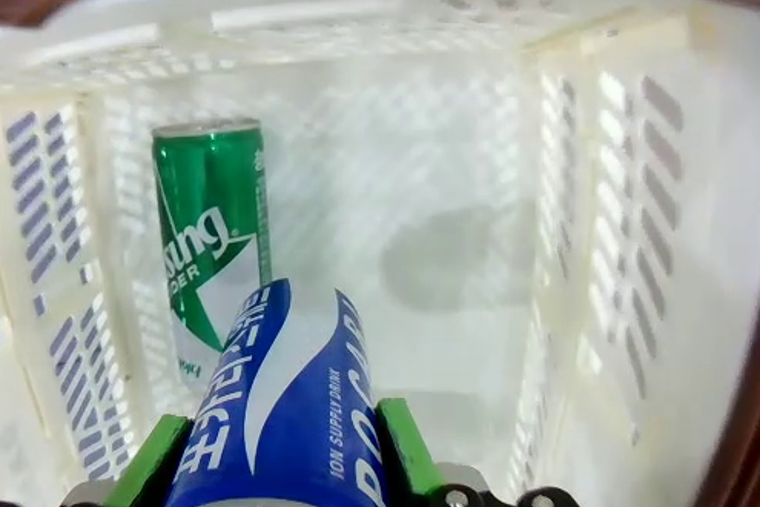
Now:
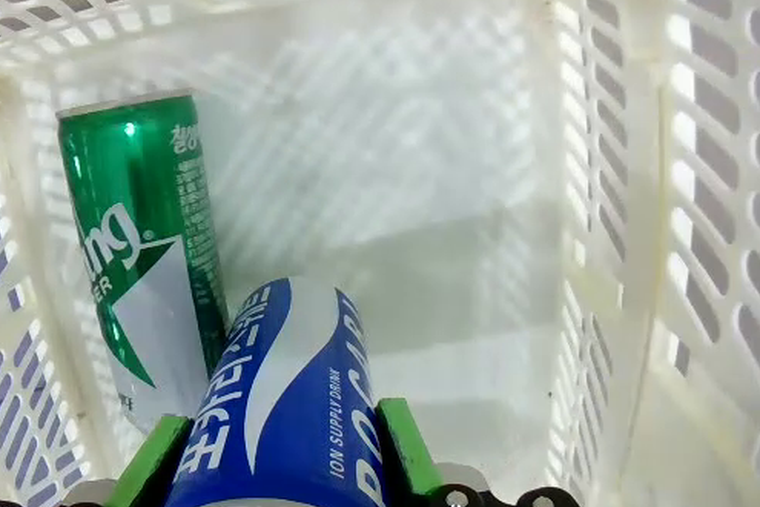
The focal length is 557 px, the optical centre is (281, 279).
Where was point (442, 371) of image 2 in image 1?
[431, 365]
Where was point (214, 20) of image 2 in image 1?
[268, 66]
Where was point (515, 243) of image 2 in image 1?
[497, 264]
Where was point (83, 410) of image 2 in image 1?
[130, 373]
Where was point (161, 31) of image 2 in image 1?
[225, 72]
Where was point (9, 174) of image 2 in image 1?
[88, 172]
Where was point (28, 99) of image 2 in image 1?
[109, 112]
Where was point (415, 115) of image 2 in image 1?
[422, 157]
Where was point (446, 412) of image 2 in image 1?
[431, 401]
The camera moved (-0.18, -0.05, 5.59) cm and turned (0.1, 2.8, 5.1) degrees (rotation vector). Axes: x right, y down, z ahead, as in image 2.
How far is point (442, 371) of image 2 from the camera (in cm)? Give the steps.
Match in image 1: (431, 365)
Lens distortion: small
Without the rotation = (431, 365) rotated by (-0.1, -2.8, -5.1) degrees = (409, 353)
Disparity in x = 409 - 442 = -33 px
Pixels from centre = 409 - 281 = 128 px
Depth = (focal length * move right - pixels from centre * move ahead) / disparity = (557 * (-0.18) - 128 * 5.59) / (-33) = (-100.26 - 715.52) / (-33) = -815.78 / (-33) = 24.7 cm
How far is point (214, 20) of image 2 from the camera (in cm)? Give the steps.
Match in image 1: (268, 66)
Lens distortion: too large to triangulate
Estimated depth ≈ 19.9 cm
